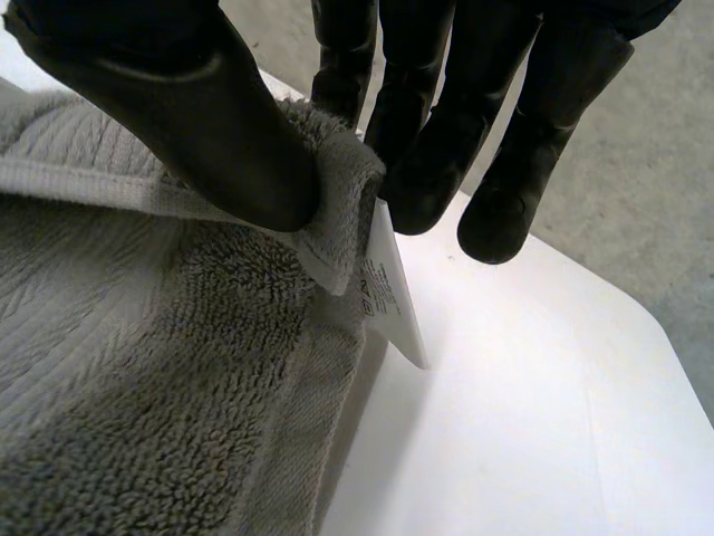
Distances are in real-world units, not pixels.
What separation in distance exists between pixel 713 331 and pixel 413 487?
52.0 cm

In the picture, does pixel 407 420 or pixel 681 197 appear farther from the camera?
pixel 681 197

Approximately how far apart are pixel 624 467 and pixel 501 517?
11.7 centimetres

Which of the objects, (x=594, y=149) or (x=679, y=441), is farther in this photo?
(x=594, y=149)

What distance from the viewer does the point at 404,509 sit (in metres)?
0.162

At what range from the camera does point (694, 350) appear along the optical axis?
522mm

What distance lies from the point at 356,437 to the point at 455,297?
15.0 cm

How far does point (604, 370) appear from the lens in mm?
329

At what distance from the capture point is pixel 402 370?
0.722ft

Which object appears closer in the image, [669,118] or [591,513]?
[591,513]

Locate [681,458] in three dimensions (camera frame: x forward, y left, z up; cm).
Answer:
(29.1, -21.9, -13.0)

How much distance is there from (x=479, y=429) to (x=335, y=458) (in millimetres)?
82

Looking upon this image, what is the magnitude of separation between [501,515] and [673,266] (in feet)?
1.468

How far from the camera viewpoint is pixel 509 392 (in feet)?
0.812

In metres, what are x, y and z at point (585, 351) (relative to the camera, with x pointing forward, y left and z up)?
(0.338, -0.179, -0.067)

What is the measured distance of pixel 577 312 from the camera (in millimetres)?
395

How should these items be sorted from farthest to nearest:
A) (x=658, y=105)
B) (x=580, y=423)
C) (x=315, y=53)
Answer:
(x=315, y=53), (x=658, y=105), (x=580, y=423)

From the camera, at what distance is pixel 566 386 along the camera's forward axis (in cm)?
28.3

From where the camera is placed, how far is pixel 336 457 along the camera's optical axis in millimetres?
168

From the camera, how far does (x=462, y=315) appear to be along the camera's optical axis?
0.947 feet

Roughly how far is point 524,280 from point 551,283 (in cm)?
4.9

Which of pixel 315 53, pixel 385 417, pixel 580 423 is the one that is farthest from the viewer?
pixel 315 53

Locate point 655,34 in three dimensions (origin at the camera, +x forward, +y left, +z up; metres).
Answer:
(0.419, -0.291, 0.222)
